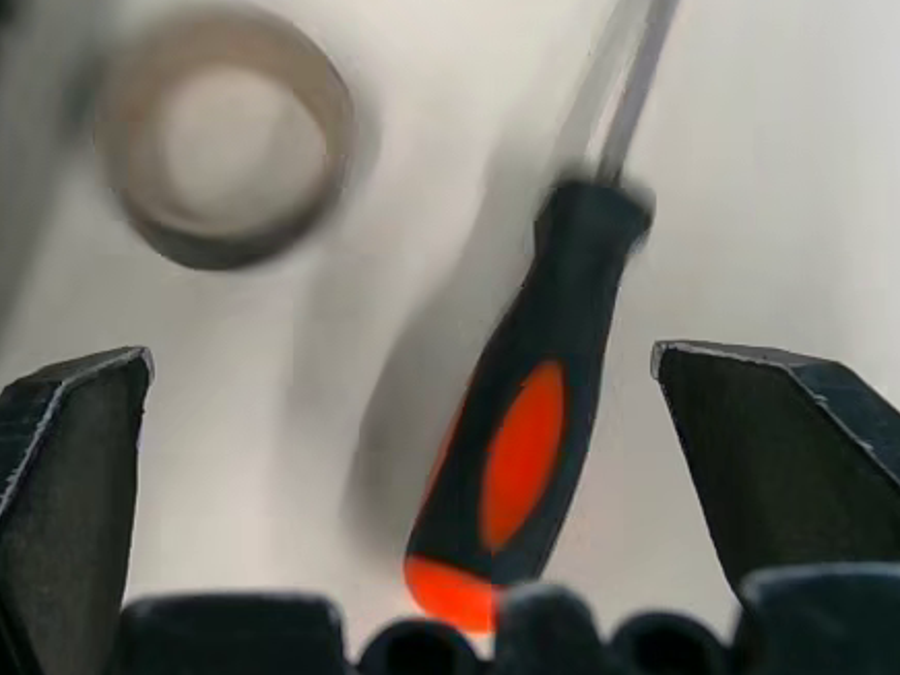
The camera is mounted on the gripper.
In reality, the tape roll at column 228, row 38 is 5 centimetres wide.
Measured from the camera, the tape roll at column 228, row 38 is 17 centimetres away.
